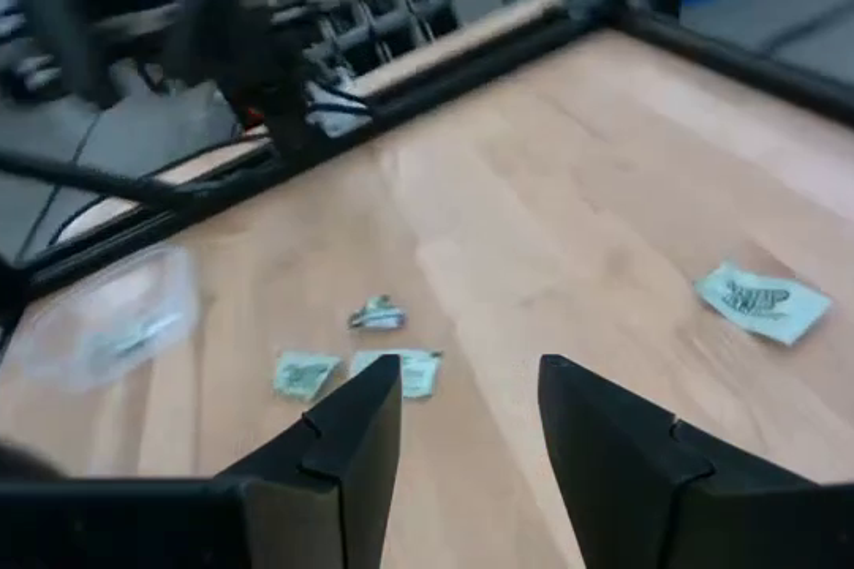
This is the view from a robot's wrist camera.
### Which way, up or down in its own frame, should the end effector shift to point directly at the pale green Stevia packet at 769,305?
down

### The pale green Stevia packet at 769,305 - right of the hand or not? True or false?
True

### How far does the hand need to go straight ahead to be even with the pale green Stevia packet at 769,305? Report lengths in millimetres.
154

